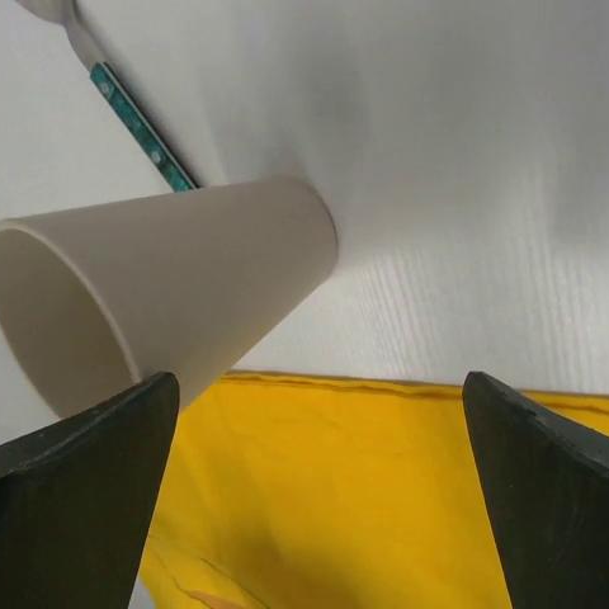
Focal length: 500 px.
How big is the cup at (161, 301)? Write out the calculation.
Physical size ≈ 13.4 cm
Opposite edges: (0, 326), (327, 276)
Size in the image = √((327 - 0)² + (326 - 276)²) = 331 px
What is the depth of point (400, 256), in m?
0.227
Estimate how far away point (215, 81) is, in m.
0.241
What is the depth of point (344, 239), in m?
0.239
